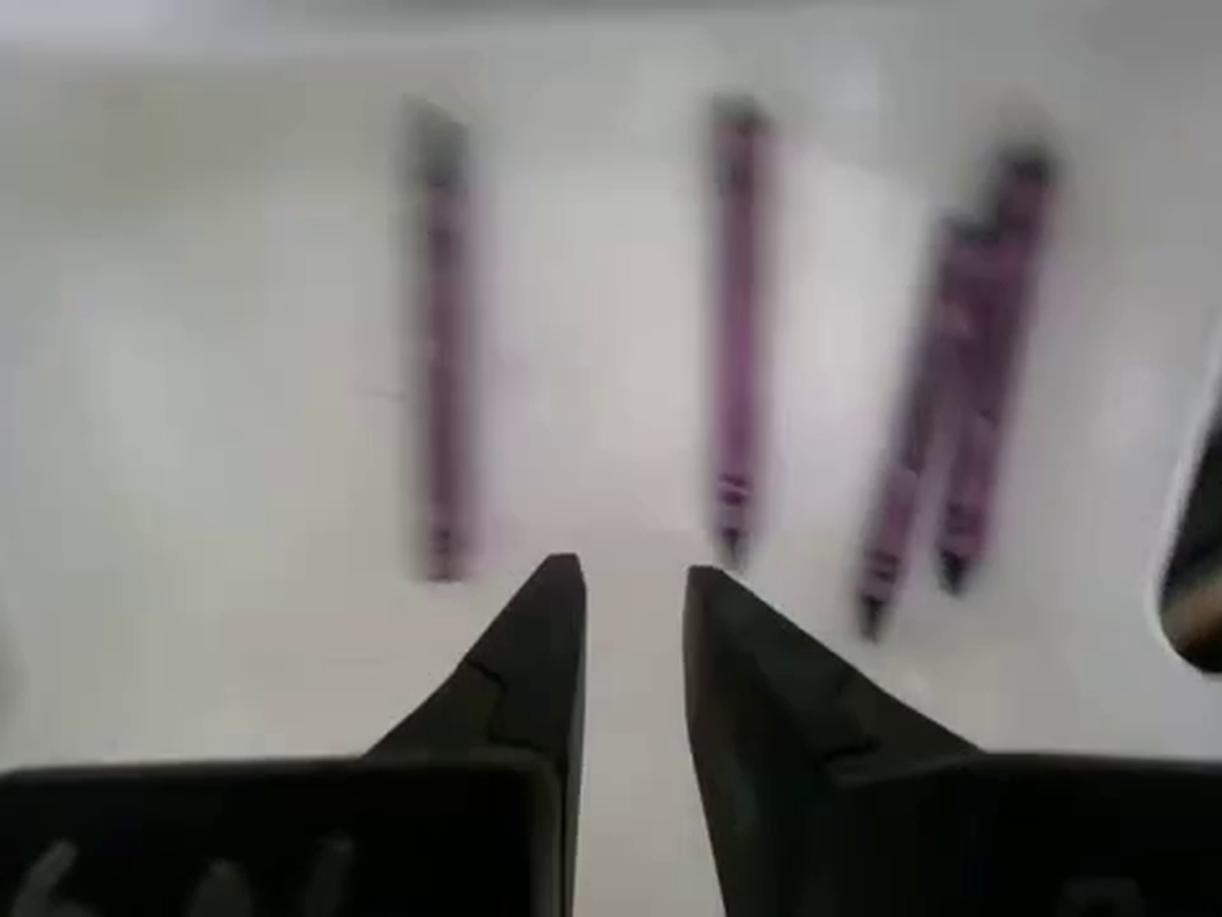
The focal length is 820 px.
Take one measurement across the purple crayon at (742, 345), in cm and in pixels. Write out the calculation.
Actual span: about 8.7 cm
Endpoints: (742, 100), (742, 559)
Span in pixels = 559 - 100 = 459 px
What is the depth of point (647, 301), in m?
0.150
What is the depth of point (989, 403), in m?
0.156
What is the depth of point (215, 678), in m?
0.182
